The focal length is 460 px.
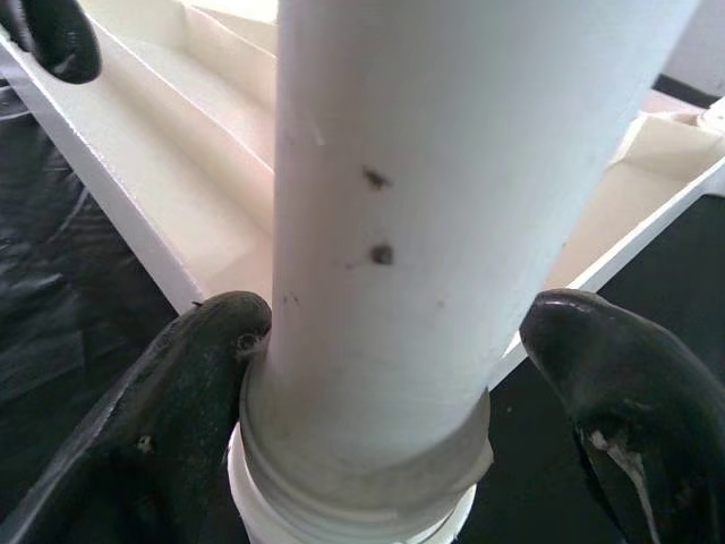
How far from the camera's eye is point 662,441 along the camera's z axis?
0.061 meters

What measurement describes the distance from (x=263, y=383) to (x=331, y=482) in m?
0.019

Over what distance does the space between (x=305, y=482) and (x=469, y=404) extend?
0.028 metres

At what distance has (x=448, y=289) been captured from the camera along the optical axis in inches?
2.13

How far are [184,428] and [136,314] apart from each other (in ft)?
0.409

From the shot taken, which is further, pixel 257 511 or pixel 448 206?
pixel 257 511

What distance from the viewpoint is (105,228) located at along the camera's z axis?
0.680 feet

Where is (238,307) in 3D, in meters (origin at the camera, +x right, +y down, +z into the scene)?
(-0.022, 0.008, 0.082)

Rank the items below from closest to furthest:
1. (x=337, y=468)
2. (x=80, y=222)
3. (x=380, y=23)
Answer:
(x=380, y=23) < (x=337, y=468) < (x=80, y=222)

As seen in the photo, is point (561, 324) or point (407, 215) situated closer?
point (407, 215)

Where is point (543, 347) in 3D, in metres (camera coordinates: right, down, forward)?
(0.034, 0.015, 0.085)

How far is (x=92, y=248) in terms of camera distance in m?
0.198

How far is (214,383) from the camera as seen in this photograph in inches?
2.81

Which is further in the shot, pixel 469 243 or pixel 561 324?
pixel 561 324

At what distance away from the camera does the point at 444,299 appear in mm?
54

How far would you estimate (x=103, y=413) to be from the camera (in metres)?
0.061

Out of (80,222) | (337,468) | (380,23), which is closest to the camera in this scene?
(380,23)

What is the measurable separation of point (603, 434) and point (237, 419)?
0.193 feet

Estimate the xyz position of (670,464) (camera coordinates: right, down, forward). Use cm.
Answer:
(4.1, 2.6, 6.0)

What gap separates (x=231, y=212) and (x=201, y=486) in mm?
162

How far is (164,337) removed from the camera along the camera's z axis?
0.236 ft

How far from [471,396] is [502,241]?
0.027m

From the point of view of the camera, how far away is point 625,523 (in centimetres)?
6.5
